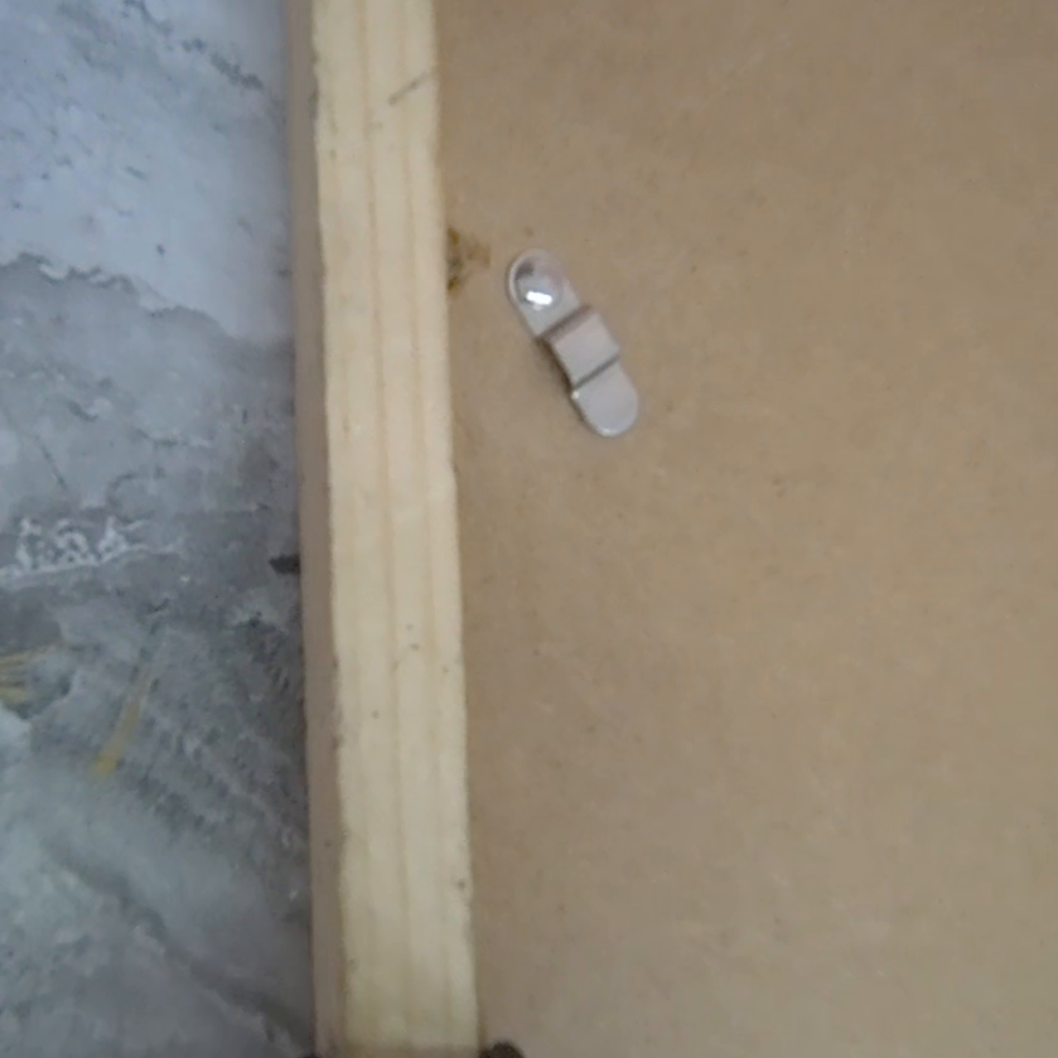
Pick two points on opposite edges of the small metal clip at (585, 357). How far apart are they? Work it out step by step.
True size ~ 2.4 cm
Endpoints: (522, 254), (629, 428)
Size in the image = sqrt((629 - 522)**2 + (428 - 254)**2) = 204 px
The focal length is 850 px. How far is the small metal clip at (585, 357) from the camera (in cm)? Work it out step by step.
Distance = focal length * true size / size in the image = 850 * 2.4 / 204 = 10.0 cm
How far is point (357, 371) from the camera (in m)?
0.08
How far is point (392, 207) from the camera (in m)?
0.08
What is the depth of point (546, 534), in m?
0.11
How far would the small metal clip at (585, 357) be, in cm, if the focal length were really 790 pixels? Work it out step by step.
Distance = focal length * true size / size in the image = 790 * 2.4 / 204 = 9.3 cm
